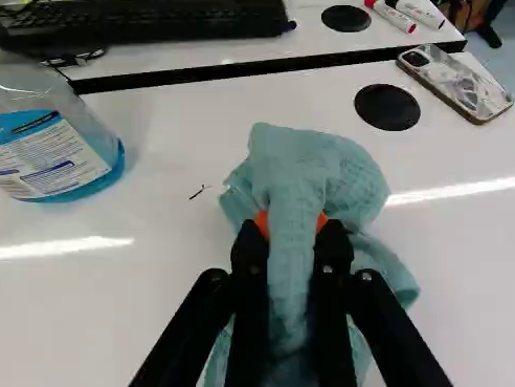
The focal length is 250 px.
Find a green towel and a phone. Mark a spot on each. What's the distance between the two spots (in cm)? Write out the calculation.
Green towel: pixel (306, 171), depth ~ 14.2 cm
Phone: pixel (455, 82), depth ~ 36.2 cm
Gap across the image ~ 26.7 cm
Depth gap = 36.2 - 14.2 = 22.0 cm
Distance = sqrt(gap across the image**2 + depth gap**2) = sqrt(26.7**2 + 22.0**2) = 34.6 cm
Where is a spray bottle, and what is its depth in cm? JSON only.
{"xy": [44, 145], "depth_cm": 20.5}
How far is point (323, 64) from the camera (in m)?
0.407
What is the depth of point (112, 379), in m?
0.186
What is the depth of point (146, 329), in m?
0.205
